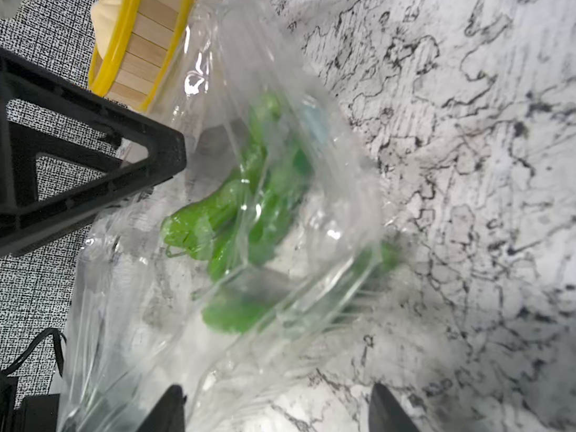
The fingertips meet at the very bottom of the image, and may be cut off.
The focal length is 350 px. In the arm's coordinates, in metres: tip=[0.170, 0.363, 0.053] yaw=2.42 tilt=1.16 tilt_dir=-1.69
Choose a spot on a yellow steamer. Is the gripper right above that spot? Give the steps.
Yellow steamer: at (145, 39)
Going straight down, the gripper lands at: (378, 401)
Gap right in the image ≈ -0.207 m
Gap up in the image ≈ 0.291 m
Image right, in the arm's axes = (cos(yaw), sin(yaw)) = (cos(2.42), sin(2.42)) = (-0.751, 0.661)
Image up, in the arm's axes = (-sin(yaw), cos(yaw)) = (-0.661, -0.751)
Move = gap right · image right + gap up · image up = -0.207 · (-0.751, 0.661) + 0.291 · (-0.661, -0.751) = (-0.037, -0.355) m
Goal = tip + move = (0.170, 0.363) + (-0.037, -0.355) = (0.133, 0.008) m
Length of the move = √((-0.037)² + (-0.355)²) = 0.357 m
Lined up (within 0.02 m)? 0.357 ≥ 0.02, so no
